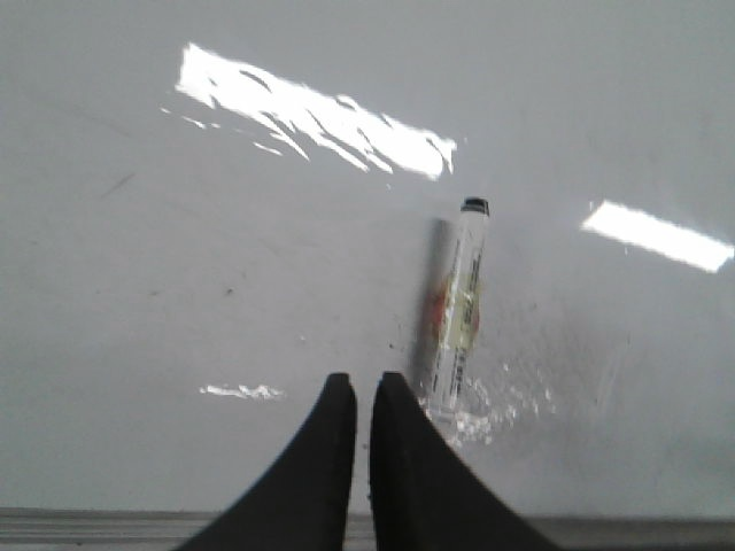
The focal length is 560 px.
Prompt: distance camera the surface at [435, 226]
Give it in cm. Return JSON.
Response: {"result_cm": 31.8}

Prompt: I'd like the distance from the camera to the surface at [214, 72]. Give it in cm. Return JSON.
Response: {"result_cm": 26.2}

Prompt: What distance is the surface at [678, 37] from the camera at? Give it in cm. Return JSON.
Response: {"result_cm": 45.1}

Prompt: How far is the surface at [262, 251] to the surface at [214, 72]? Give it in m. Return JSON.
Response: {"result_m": 0.085}

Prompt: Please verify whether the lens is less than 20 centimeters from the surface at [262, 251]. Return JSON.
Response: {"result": false}

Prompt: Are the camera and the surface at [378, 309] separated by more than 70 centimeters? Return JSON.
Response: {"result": false}

